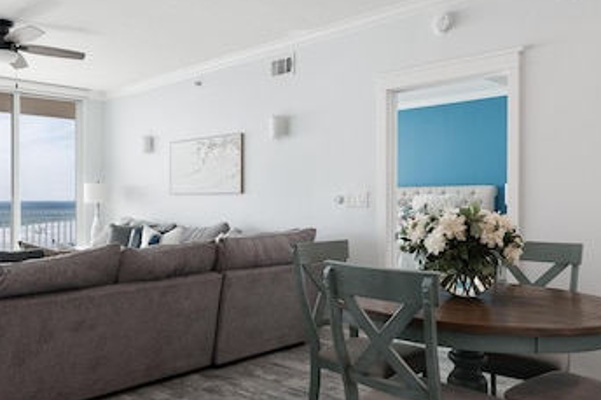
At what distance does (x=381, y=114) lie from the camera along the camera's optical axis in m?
4.54

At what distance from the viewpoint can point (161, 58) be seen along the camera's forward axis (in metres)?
5.72

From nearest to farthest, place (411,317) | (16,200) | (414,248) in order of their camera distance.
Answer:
(411,317), (414,248), (16,200)

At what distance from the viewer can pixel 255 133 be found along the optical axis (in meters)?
5.53

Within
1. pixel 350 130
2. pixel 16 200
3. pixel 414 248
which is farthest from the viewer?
pixel 16 200

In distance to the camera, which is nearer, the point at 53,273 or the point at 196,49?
the point at 53,273

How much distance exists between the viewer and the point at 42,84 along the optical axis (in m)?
6.68

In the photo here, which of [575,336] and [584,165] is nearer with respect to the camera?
[575,336]

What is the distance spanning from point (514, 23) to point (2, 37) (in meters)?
3.77

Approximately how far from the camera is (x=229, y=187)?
5.74 metres

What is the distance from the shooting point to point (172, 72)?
20.7 ft

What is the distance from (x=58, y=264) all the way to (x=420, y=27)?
3116 millimetres

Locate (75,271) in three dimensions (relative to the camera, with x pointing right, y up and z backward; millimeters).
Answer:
(-1264, -401, -2934)

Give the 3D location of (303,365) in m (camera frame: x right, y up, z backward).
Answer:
(0.01, -1.20, -3.95)

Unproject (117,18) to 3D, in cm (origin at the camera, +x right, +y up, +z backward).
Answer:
(-148, 147, -438)

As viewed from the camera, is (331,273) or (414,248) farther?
(414,248)

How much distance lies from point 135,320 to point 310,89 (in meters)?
2.75

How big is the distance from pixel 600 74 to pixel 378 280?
2.41m

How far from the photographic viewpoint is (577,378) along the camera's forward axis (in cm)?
242

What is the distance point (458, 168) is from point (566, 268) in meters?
3.60

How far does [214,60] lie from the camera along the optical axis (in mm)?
5852

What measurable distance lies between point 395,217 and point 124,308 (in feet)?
7.65

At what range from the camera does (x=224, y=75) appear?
231 inches
